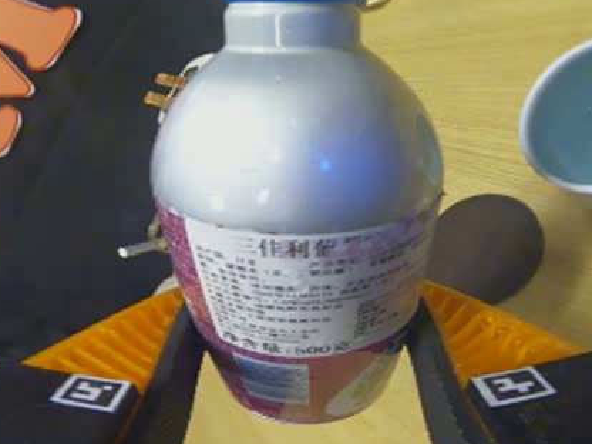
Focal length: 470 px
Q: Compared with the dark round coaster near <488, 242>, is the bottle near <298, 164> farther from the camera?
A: No
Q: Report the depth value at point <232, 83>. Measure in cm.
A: Around 7.8 centimetres
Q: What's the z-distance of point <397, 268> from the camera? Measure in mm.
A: Around 93 millimetres
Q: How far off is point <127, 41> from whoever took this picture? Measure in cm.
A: Around 58.8 centimetres
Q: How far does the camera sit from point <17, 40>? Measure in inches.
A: Around 20.9 inches
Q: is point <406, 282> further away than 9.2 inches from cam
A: No
